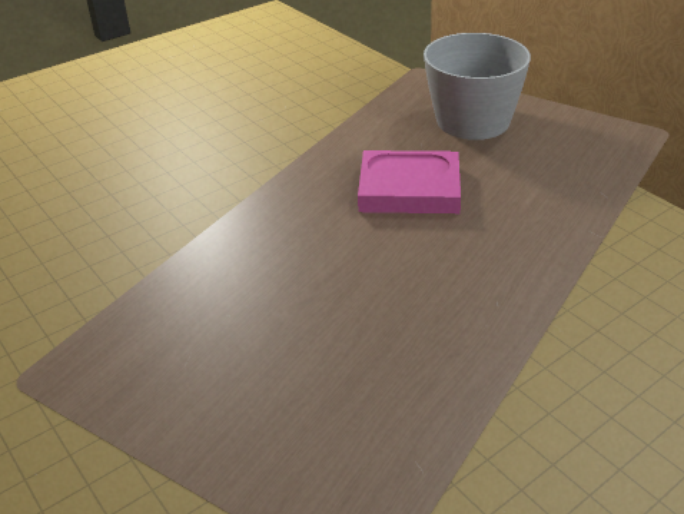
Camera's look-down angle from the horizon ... 39°
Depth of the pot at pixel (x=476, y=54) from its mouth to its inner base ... 3.0 inches
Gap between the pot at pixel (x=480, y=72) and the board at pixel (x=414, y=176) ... 2.1 inches
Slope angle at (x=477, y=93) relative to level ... 81°
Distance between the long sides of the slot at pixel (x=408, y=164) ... 1.6 inches
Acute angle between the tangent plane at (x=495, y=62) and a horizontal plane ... 79°
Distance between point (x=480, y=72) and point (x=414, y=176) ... 8.2 inches
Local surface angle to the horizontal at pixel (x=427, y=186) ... 0°
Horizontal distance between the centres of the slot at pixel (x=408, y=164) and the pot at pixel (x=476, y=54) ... 5.7 inches
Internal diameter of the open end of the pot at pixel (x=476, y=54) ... 4.3 inches
